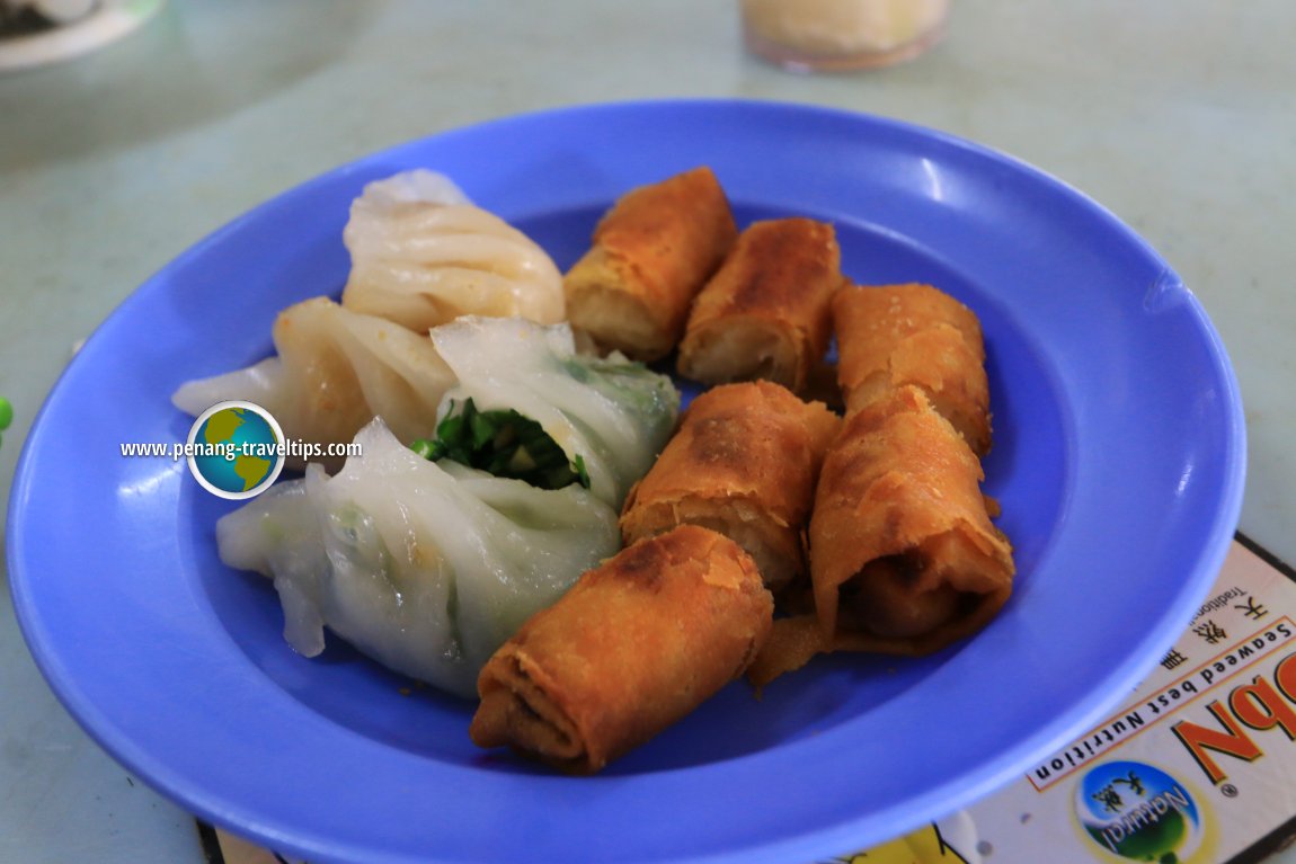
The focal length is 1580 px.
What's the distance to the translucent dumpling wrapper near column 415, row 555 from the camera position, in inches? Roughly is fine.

11

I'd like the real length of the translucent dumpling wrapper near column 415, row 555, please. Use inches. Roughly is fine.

3

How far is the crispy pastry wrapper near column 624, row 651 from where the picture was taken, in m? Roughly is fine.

0.25

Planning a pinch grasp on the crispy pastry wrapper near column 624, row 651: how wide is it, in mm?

27

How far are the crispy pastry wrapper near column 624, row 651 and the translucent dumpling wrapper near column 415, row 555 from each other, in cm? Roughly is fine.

5

